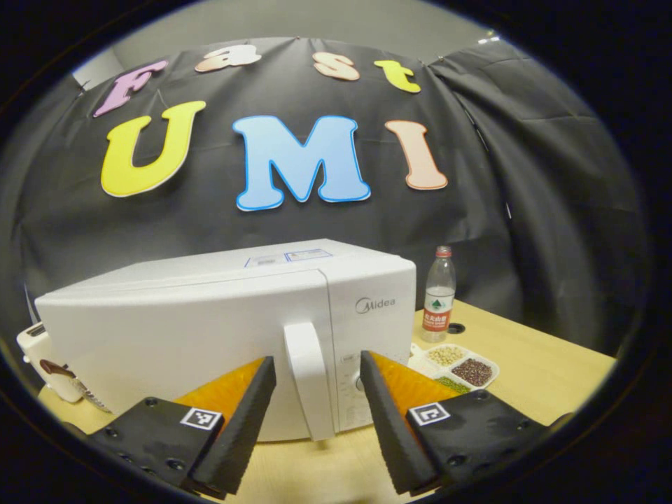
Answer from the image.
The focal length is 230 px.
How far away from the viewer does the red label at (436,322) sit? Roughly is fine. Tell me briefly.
That's 42 cm.

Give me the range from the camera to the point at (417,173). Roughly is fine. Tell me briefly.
Roughly 67 cm.

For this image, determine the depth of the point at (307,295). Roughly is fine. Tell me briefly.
Approximately 15 cm.

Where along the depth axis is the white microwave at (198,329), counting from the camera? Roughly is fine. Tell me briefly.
About 13 cm.

